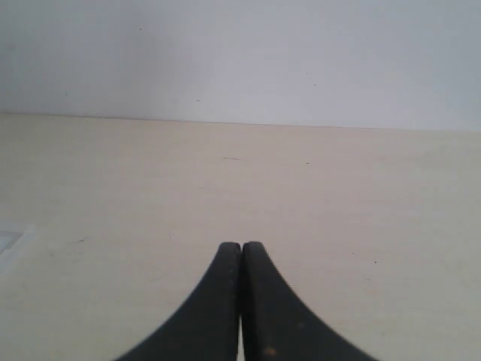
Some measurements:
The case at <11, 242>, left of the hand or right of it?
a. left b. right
a. left
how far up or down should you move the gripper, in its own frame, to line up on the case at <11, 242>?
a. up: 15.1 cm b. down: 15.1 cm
b. down: 15.1 cm
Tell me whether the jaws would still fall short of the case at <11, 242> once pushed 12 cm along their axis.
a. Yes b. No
a. Yes
